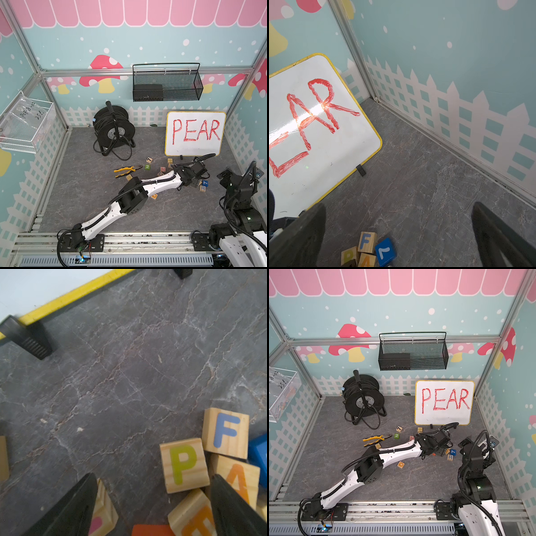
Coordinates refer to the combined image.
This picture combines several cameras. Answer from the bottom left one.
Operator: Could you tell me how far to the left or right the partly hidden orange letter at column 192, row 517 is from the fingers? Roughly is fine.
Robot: 1 inch right, roughly.
